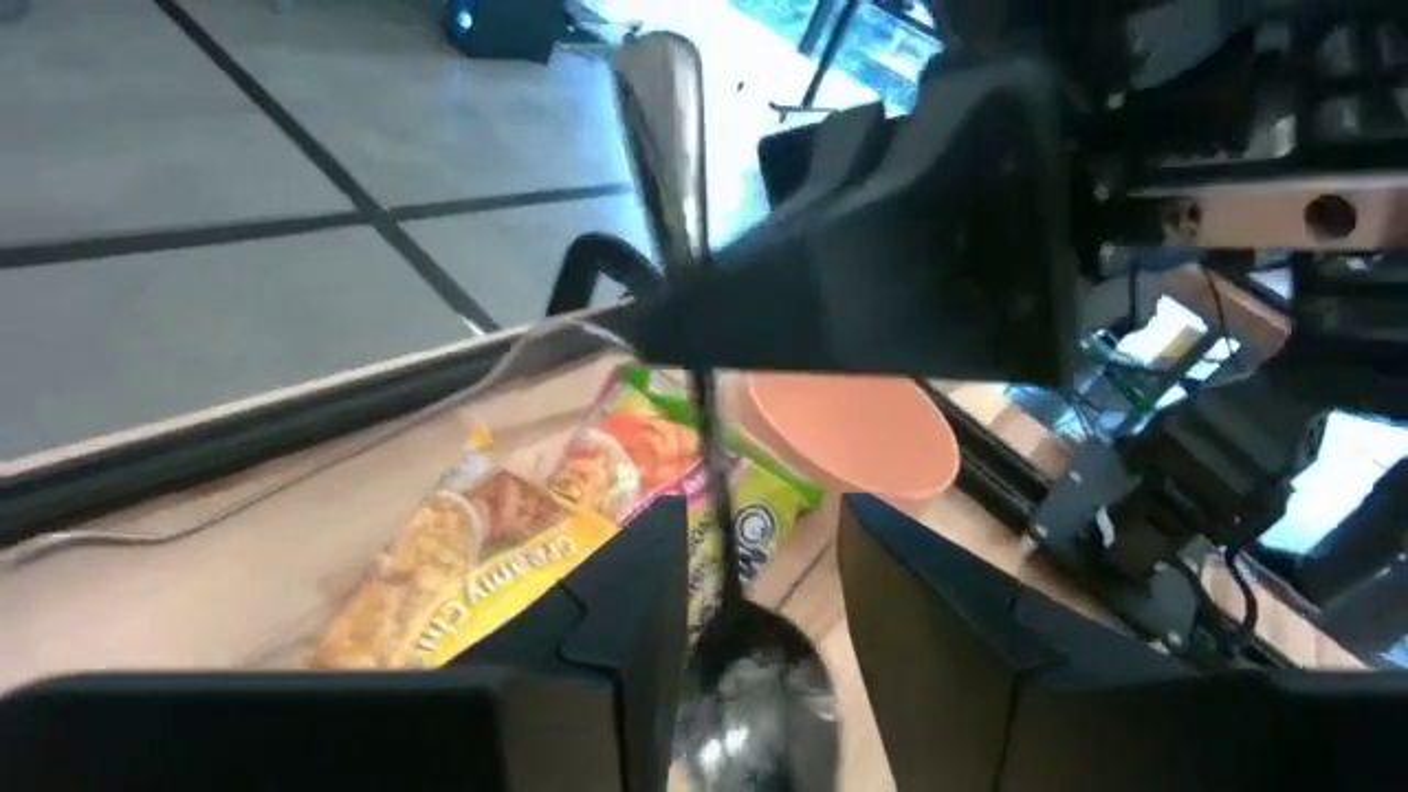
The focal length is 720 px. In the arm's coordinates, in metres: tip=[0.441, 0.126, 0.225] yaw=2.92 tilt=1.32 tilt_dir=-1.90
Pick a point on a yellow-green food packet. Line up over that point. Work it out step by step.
Yellow-green food packet: at (507, 551)
Where the gripper would land: below the image
Gap right in the image ≈ -0.035 m
Gap up in the image ≈ 0.108 m
Image right, in the arm's axes = (cos(yaw), sin(yaw)) = (cos(2.92), sin(2.92)) = (-0.976, 0.220)
Image up, in the arm's axes = (-sin(yaw), cos(yaw)) = (-0.220, -0.976)
Move = gap right × image right + gap up × image up = -0.035 × (-0.976, 0.220) + 0.108 × (-0.220, -0.976) = (0.010, -0.113) m
Goal = tip + move = (0.441, 0.126) + (0.010, -0.113) = (0.451, 0.013) m
Distance to move = √(0.010² + (-0.113)²) = 0.113 m
Lined up before moving (within 0.02 m)? 0.113 ≥ 0.02, so no
